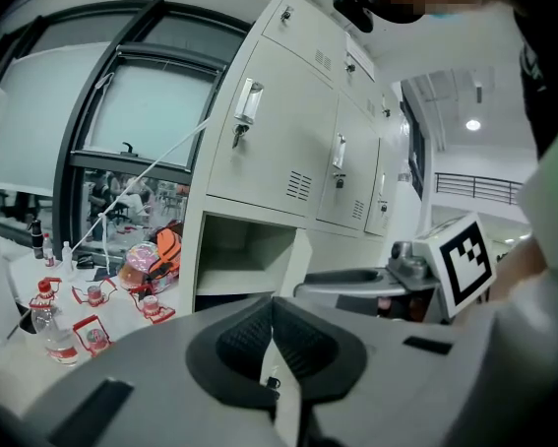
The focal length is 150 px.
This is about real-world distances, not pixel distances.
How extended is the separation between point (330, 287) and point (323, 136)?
0.398 meters

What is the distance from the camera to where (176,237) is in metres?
0.702

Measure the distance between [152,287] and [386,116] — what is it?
4.610ft

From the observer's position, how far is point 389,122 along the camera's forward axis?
0.582 meters

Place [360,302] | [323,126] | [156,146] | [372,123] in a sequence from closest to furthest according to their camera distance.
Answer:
[360,302], [323,126], [372,123], [156,146]

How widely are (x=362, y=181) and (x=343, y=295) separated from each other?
51.3cm

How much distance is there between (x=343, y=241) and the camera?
1.675ft

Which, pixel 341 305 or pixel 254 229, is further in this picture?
pixel 254 229

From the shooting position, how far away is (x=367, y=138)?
48.8 centimetres

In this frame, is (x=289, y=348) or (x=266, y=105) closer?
(x=289, y=348)

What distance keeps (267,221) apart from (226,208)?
0.316 ft

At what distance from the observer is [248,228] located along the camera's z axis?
74.8cm

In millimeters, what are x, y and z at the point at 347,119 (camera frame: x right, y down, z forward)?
(233, -345, 416)

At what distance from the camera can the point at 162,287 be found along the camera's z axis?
0.642 m

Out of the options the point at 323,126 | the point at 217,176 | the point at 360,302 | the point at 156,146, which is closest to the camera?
the point at 360,302

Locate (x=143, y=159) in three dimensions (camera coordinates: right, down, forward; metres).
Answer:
(-0.784, -0.373, 0.634)

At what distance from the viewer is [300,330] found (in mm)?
72

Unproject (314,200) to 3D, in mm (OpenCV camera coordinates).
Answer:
(97, -63, 399)

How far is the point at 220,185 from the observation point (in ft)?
0.889

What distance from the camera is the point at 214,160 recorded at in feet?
0.836

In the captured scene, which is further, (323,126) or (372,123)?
(372,123)

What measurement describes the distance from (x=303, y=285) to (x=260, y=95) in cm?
37.4

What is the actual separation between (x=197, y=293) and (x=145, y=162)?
838 mm
